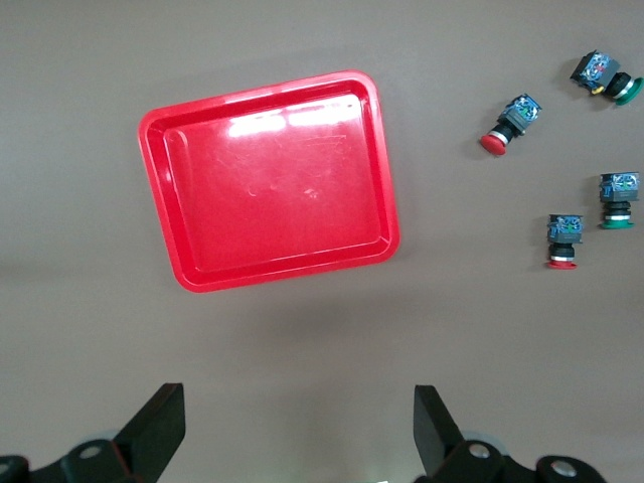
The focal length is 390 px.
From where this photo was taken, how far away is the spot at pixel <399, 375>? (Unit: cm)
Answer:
Roughly 62.5 centimeters
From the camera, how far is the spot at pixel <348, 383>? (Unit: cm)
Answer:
Roughly 63.0 centimeters
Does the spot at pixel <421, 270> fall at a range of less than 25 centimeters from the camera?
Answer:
No
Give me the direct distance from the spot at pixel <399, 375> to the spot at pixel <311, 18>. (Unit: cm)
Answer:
Roughly 54.4 centimeters
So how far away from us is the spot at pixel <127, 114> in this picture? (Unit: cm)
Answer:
Roughly 55.3 centimeters
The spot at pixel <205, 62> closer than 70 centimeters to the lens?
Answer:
Yes
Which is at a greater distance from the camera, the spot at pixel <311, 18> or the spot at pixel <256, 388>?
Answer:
The spot at pixel <256, 388>
